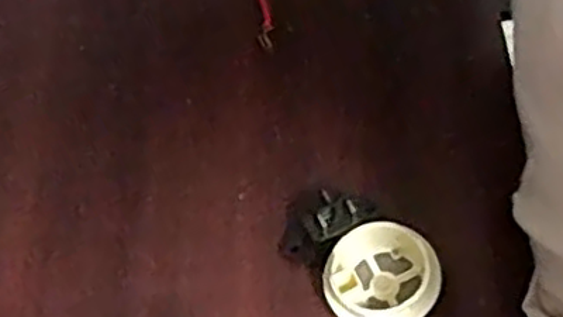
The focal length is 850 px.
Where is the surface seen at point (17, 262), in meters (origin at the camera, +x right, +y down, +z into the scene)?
(-0.121, 0.048, 0.394)

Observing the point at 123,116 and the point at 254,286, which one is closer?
the point at 254,286

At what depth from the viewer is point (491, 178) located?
38.4 centimetres

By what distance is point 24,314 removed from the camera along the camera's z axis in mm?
378

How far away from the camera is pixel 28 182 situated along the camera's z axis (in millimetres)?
418

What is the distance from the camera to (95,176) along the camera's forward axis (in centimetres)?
41.9

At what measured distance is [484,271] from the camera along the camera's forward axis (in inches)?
14.36

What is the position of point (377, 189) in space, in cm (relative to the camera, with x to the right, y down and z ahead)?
(4.5, 1.4, 39.5)

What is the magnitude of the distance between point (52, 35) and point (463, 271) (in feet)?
0.827

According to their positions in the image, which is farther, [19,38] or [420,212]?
[19,38]

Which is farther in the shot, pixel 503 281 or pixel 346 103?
pixel 346 103

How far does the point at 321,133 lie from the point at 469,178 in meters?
0.076

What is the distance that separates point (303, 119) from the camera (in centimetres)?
42.6

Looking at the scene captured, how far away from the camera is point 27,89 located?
0.448 metres

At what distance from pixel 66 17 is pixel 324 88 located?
0.149 metres

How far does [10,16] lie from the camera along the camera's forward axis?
46.8 cm

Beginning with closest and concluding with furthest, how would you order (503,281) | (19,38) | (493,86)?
(503,281) → (493,86) → (19,38)

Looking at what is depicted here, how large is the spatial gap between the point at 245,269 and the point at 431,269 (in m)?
0.085

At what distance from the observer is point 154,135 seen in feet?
1.408

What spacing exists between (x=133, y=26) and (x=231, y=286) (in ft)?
0.536

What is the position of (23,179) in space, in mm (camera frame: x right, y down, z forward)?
(-126, 10, 419)

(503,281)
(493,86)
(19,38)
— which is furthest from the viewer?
(19,38)

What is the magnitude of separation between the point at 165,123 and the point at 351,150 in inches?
3.78
